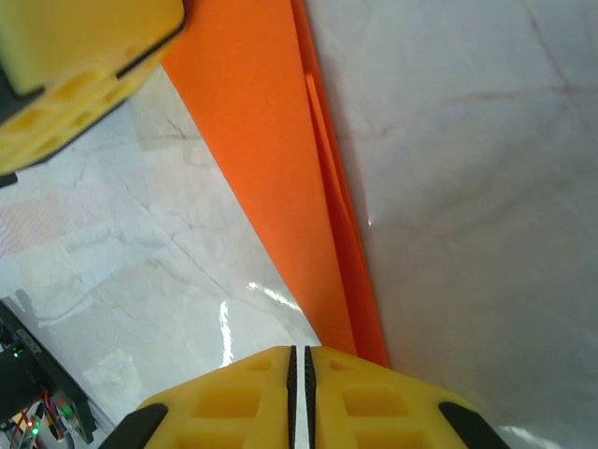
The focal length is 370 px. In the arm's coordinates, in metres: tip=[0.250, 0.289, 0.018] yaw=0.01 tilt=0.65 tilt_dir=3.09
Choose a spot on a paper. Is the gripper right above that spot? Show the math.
Paper: pixel (271, 159)
Where the gripper would land: (320, 344)
Offset right in the picture ≈ -0.008 m
Offset up in the picture ≈ 0.051 m
Picture right, in the arm's axes = (cos(yaw), sin(yaw)) = (cos(0.01), sin(0.01)) = (1.000, 0.010)
Picture up, in the arm's axes = (-sin(yaw), cos(yaw)) = (-0.010, 1.000)
Move = offset right × picture right + offset up × picture up = -0.008 × (1.000, 0.010) + 0.051 × (-0.010, 1.000) = (-0.009, 0.051) m
Goal = tip + move = (0.250, 0.289) + (-0.009, 0.051) = (0.241, 0.340) m
Distance to move = √((-0.009)² + 0.051²) = 0.052 m
Lined up (within 0.02 m)? 0.052 ≥ 0.02, so no
